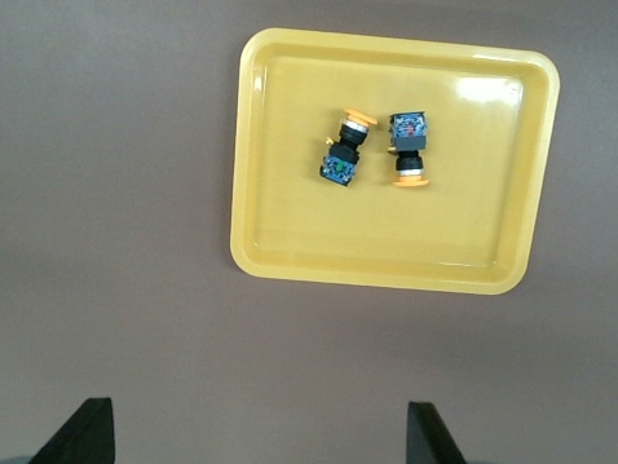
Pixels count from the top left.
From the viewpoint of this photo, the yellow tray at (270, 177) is 564mm away.
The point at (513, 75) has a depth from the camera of 543mm.
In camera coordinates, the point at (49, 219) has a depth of 568mm.
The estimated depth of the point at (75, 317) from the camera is 593mm.
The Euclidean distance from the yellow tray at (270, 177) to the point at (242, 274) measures 119mm.
